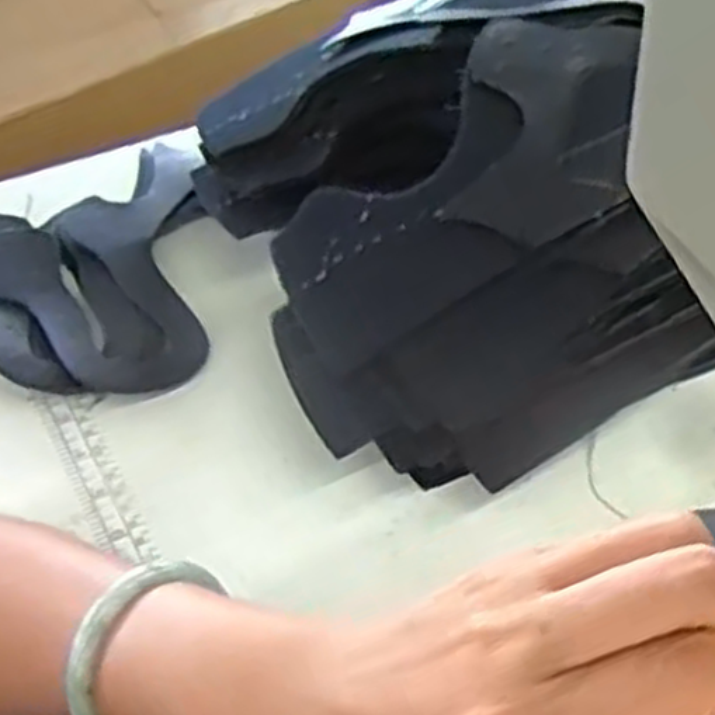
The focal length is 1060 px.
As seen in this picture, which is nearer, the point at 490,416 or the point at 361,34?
the point at 490,416

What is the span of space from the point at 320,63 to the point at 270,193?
0.297 feet

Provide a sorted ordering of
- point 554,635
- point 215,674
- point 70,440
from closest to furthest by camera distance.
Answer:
1. point 554,635
2. point 215,674
3. point 70,440

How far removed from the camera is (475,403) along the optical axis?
0.479 m

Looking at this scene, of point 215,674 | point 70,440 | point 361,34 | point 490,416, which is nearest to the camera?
point 215,674

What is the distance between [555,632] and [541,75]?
355 mm

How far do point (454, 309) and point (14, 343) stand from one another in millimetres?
232

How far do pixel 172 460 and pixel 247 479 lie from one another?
41 millimetres

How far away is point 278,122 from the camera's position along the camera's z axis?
57.8 cm

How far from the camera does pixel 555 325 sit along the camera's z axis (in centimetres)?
47.6

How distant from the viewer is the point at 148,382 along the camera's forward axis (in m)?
0.558

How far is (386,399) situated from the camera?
482 millimetres

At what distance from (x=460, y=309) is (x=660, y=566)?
0.927 ft

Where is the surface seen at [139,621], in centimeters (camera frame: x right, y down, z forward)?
(-6.4, 7.8, 30.9)

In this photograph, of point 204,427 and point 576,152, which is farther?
point 204,427

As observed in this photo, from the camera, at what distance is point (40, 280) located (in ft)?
1.966

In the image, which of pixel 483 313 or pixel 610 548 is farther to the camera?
pixel 483 313

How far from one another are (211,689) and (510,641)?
0.331ft

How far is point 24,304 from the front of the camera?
0.577 meters

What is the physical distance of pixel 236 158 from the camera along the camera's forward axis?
0.578m

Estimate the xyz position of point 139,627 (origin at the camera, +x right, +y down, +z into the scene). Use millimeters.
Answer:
(-63, 79, 307)

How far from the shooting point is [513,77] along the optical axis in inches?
20.09

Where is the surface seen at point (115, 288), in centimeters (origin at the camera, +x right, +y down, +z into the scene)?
(-13.0, -3.6, 58.9)
